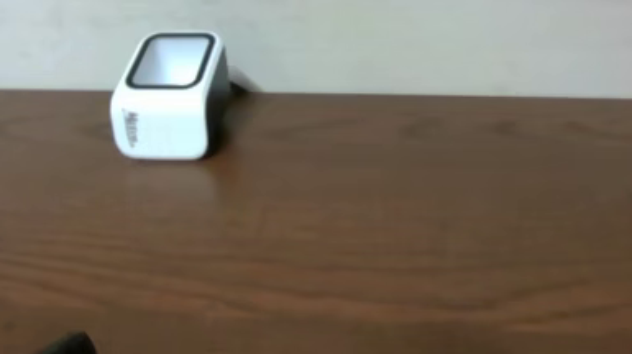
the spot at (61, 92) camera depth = 65.9 cm.
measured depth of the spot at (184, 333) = 32.4 cm.
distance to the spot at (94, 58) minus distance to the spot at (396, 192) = 19.5 cm.
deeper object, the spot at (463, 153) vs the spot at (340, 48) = The spot at (340, 48).
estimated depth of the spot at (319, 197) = 44.0 cm.
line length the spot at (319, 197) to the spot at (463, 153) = 14.8 cm.
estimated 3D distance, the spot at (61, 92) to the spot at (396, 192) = 44.7 cm.
